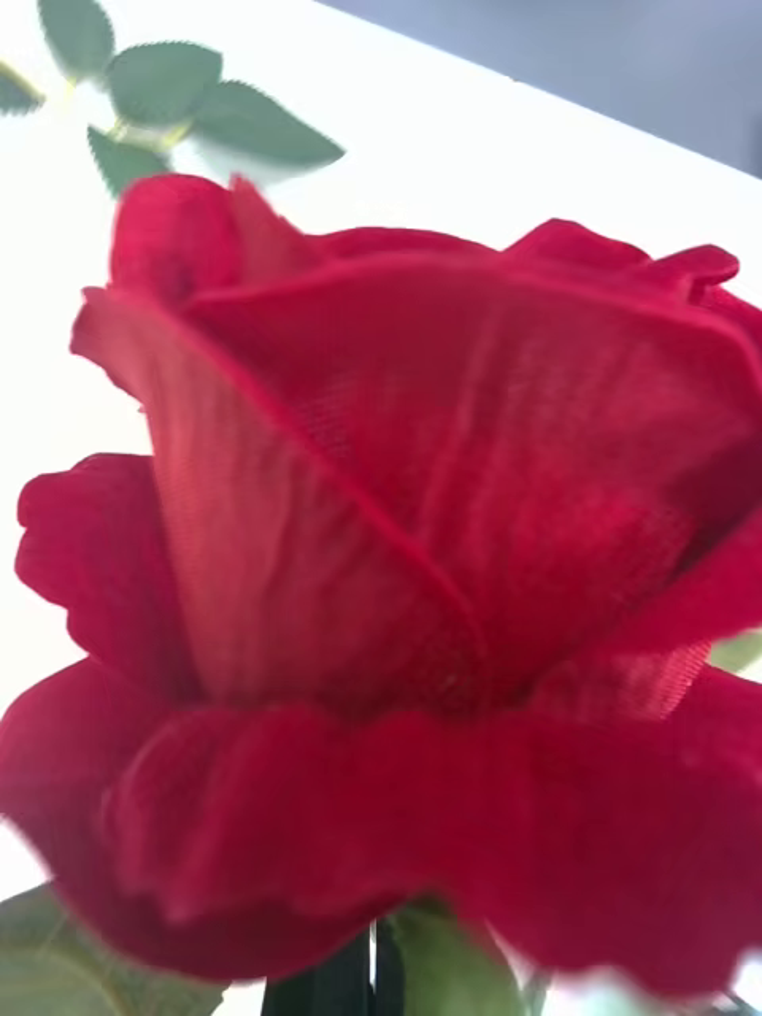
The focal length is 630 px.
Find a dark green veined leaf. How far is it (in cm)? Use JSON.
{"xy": [157, 83], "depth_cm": 23.9}
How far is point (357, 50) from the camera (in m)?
0.284
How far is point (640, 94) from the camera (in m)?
0.378
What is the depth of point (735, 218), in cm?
40.6
